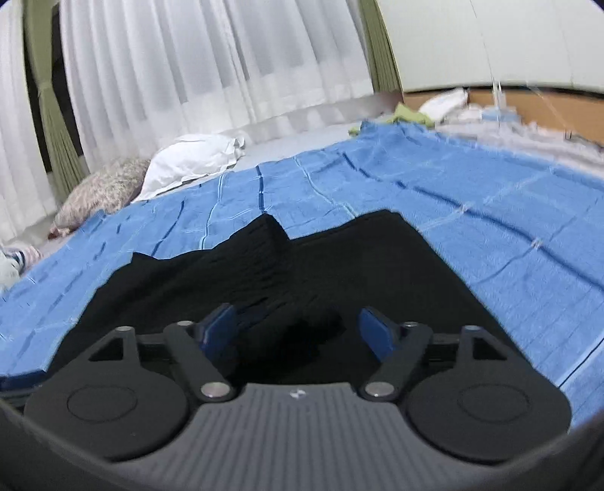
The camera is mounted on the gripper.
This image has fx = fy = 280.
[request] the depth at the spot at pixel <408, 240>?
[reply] Roughly 8.9 inches from the viewpoint.
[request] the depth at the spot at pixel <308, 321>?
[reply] Roughly 5.8 inches from the viewpoint.
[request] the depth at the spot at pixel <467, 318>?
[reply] Roughly 5.4 inches from the viewpoint.
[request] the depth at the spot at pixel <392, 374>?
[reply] Roughly 2.4 inches from the viewpoint.
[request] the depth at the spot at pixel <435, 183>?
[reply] Roughly 14.3 inches from the viewpoint.
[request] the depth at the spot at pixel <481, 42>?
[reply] Roughly 26.0 inches from the viewpoint.
